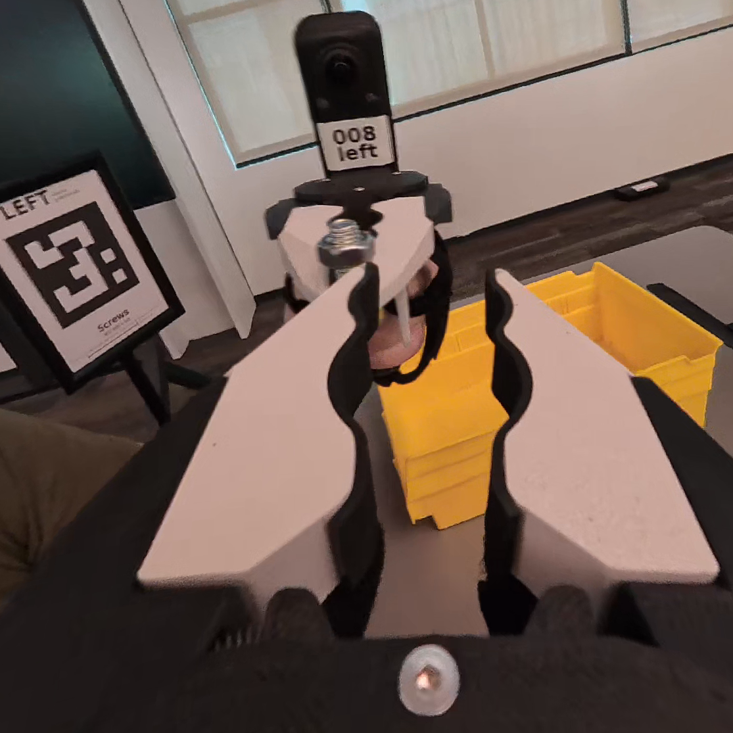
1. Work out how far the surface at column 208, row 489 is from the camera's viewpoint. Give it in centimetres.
7.9 cm
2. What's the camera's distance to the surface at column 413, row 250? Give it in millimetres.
199 mm
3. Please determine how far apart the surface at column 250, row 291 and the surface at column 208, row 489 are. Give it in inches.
124.6 in
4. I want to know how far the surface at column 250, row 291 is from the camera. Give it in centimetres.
314.7 cm
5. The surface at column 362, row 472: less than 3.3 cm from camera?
no
